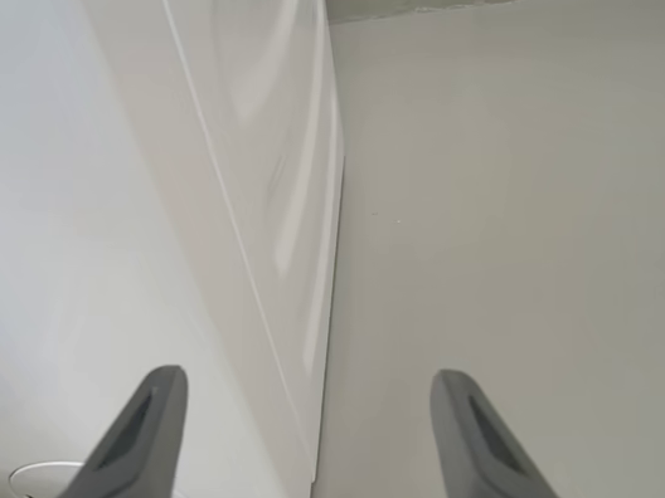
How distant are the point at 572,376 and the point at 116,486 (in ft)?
1.35

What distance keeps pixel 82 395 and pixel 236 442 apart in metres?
0.07

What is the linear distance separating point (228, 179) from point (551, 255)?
0.36 metres

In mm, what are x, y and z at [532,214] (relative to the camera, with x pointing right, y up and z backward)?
(176, 30, -555)

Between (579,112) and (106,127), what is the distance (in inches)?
23.44

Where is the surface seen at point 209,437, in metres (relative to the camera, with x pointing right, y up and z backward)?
(-0.052, -0.081, -0.257)

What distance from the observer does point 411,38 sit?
80.6cm

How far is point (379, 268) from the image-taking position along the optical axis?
0.54m

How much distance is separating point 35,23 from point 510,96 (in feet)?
2.04

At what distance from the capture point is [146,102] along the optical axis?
0.524 feet

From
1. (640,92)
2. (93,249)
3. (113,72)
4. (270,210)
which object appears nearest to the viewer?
(113,72)

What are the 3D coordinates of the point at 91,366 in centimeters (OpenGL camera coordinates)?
(-9.0, -4.4, -22.3)

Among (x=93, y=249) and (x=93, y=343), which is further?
(x=93, y=343)

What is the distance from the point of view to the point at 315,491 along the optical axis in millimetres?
396

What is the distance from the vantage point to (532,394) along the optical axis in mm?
426

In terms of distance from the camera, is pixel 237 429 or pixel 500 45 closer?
pixel 237 429

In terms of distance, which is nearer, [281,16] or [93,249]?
[93,249]

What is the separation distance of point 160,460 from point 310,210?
336mm

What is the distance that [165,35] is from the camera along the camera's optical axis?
17.4 centimetres

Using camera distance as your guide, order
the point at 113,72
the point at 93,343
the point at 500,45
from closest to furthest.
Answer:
the point at 113,72
the point at 93,343
the point at 500,45

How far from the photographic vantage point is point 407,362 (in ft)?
1.51

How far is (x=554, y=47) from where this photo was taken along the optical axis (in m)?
0.74

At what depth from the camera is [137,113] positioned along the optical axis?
0.509 ft
